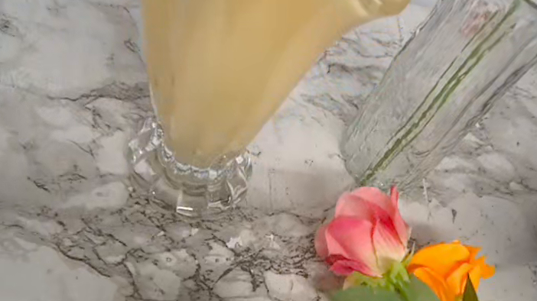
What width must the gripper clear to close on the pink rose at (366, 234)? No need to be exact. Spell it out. Six centimetres
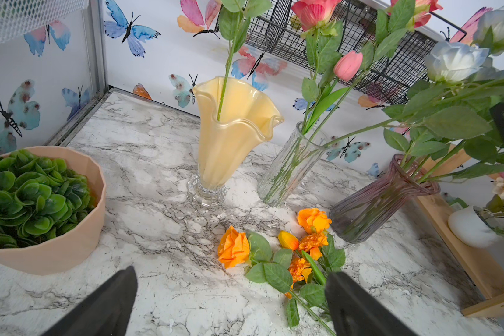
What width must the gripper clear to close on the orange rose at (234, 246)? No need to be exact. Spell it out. Six centimetres
